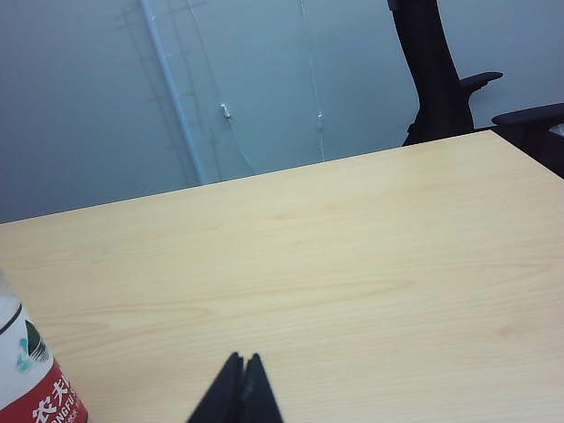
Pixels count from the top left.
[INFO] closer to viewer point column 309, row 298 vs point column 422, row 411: point column 422, row 411
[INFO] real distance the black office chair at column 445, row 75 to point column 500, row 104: 0.7 meters
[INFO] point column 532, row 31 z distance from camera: 1.6 meters
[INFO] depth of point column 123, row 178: 2.0 meters
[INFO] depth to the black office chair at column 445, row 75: 1.1 meters
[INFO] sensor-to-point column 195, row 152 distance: 1.9 meters
